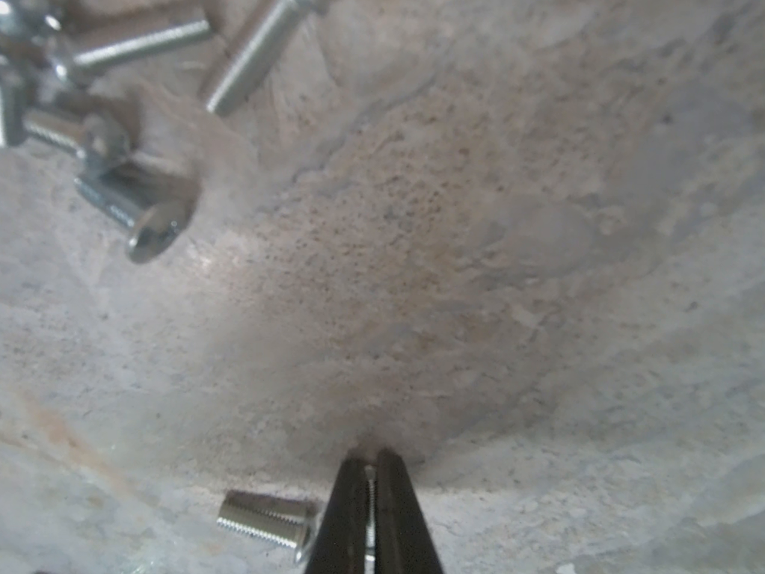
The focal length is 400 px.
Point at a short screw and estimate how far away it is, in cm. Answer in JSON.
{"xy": [152, 33], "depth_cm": 5.8}
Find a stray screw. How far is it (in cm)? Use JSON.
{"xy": [92, 136], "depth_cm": 6.1}
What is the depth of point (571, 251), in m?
0.074
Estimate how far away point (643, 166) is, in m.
0.068
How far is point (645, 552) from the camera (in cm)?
10.8
